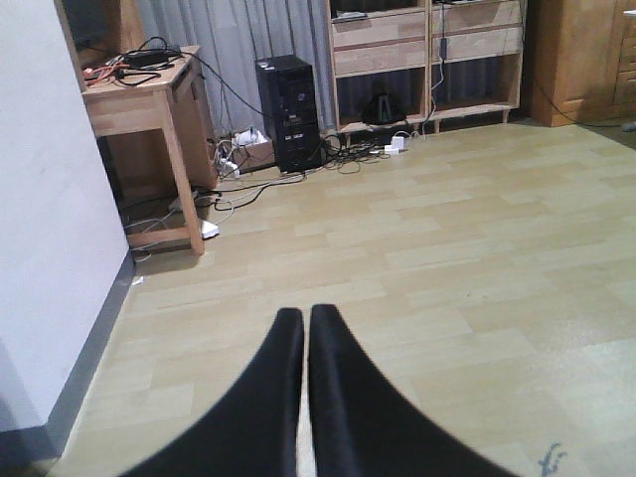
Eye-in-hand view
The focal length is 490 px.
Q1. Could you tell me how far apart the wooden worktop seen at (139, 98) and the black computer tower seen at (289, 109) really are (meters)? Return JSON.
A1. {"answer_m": 1.06}

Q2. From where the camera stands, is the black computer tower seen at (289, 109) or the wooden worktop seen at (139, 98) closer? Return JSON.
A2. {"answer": "wooden worktop"}

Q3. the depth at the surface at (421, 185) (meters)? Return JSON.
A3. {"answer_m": 2.50}

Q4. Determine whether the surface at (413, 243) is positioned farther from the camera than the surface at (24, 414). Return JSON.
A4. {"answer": true}

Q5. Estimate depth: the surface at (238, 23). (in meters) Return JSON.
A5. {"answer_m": 3.17}

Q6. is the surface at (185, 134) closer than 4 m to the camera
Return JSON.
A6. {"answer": true}

